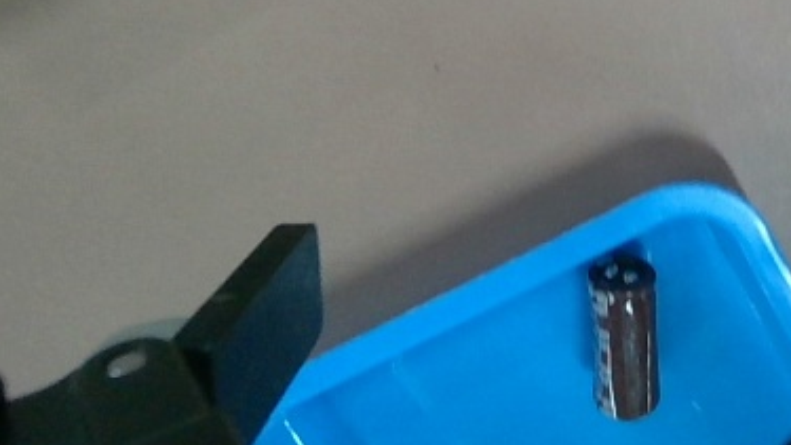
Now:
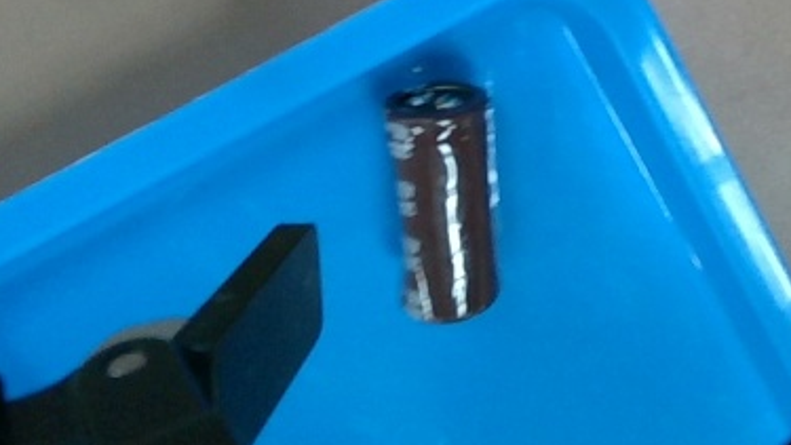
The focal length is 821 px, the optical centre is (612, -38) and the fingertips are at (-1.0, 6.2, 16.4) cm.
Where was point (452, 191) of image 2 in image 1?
[633, 336]
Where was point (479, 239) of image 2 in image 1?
[649, 367]
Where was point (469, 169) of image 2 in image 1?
[644, 322]
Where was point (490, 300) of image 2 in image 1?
[654, 405]
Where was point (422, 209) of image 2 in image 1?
[614, 348]
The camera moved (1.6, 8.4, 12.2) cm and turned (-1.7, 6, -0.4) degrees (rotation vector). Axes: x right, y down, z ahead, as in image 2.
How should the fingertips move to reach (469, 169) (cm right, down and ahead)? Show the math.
Same point in image 1: (644, 322)
Lens distortion: small
Without the rotation = (644, 322) rotated by (1.7, -6, 0.4) degrees = (556, 294)
Shift in y = 294 − 169 = 125 px
Pixels from centre = 294 − (-38) = 332 px
Depth = (focal length × move down − pixels from centre × move ahead) / shift = (821 × 8.4 − 332 × 12.2) / 125 = (6896.4 − 4050.4) / 125 = 2846 / 125 = 22.8 cm
Right of the camera = (x − centre x) × depth / focal length = (469 − 612) × 22.8 / 821 = -4.0 cm
Down from the camera = (y − centre y) × depth / focal length = (169 − (-38)) × 22.8 / 821 = 5.7 cm
From the fingertips = (right, down, depth) − fingertips = (-4.0, 5.7, 22.8) − (-1.0, 6.2, 16.4) = (-3.0, -0.5, 6.4) cm
If I closed now, would that point be between the fingertips? no
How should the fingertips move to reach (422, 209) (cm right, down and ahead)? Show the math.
Same point in image 1: (614, 348)
Lens distortion: small
Without the rotation = (614, 348) rotated by (1.7, -6, 0.4) degrees = (526, 320)
Shift in y = 320 − 209 = 111 px
Pixels from centre = 320 − (-38) = 358 px
Depth = (focal length × move down − pixels from centre × move ahead) / shift = (821 × 8.4 − 358 × 12.2) / 111 = (6896.4 − 4367.6) / 111 = 2528.8 / 111 = 22.8 cm
Right of the camera = (x − centre x) × depth / focal length = (422 − 612) × 22.8 / 821 = -5.3 cm
Down from the camera = (y − centre y) × depth / focal length = (209 − (-38)) × 22.8 / 821 = 6.9 cm
From the fingertips = (right, down, depth) − fingertips = (-5.3, 6.9, 22.8) − (-1.0, 6.2, 16.4) = (-4.3, 0.7, 6.4) cm
If I closed now, would that point be between the fingertips? no
